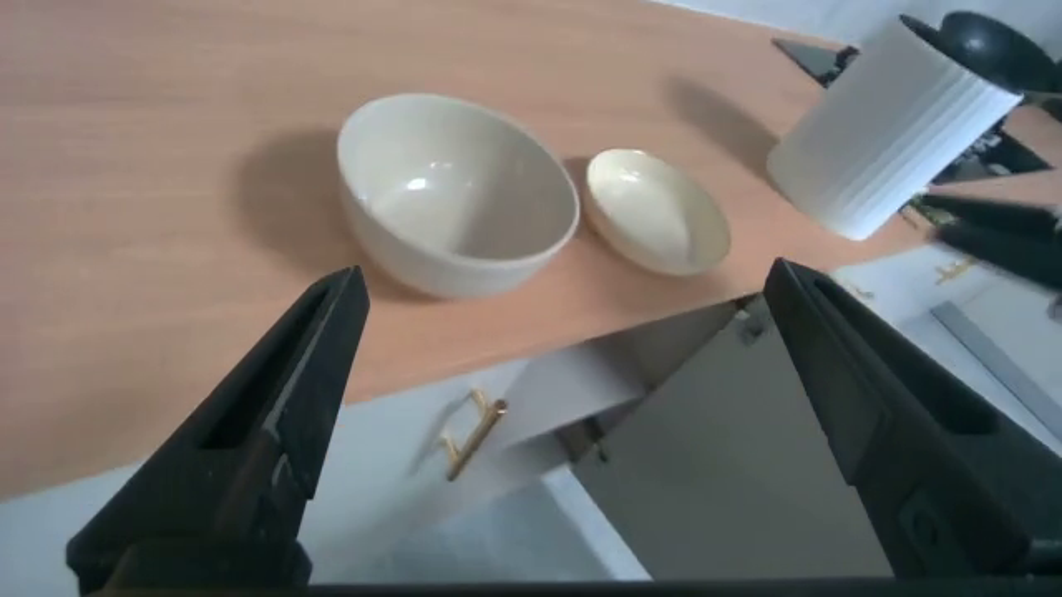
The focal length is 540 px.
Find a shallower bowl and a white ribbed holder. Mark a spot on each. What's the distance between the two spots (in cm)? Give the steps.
Shallower bowl: pixel (659, 209), depth ≈ 46.8 cm
White ribbed holder: pixel (890, 123), depth ≈ 50.3 cm
Difference across the image ≈ 24.2 cm
Depth difference = 50.3 - 46.8 = 3.5 cm
Total distance = √(difference across the image² + depth difference²) = √(24.2² + 3.5²) = 24.5 cm
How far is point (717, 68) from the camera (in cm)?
73.7
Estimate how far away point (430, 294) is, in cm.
30.1
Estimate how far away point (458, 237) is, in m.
0.353
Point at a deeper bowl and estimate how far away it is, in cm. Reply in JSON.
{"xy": [457, 189], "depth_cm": 36.2}
